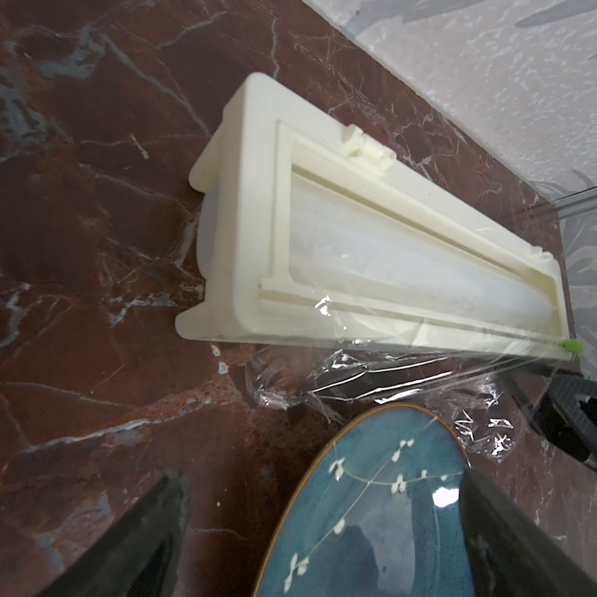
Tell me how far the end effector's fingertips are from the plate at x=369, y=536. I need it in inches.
6.0 in.

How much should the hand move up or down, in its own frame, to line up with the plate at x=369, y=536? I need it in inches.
5.3 in down.

